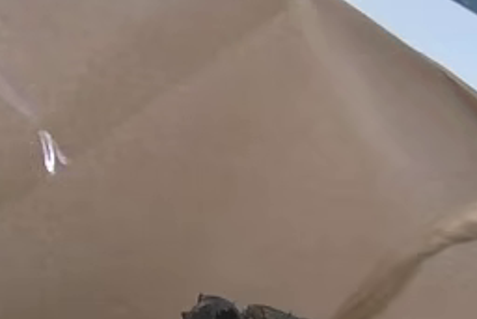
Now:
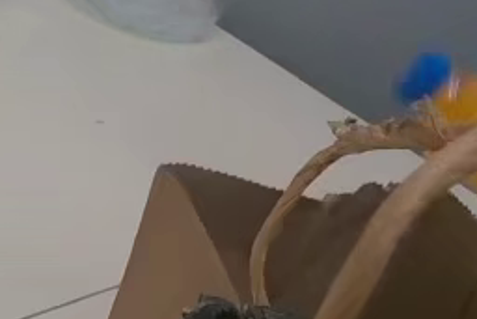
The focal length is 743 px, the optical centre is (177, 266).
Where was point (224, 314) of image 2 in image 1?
on the gripper
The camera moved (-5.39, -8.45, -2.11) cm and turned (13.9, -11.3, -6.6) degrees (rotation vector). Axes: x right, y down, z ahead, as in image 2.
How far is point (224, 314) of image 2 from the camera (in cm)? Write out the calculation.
Same point in image 1: it moves with the camera, so can't triangulate
Depth: about 8.7 cm
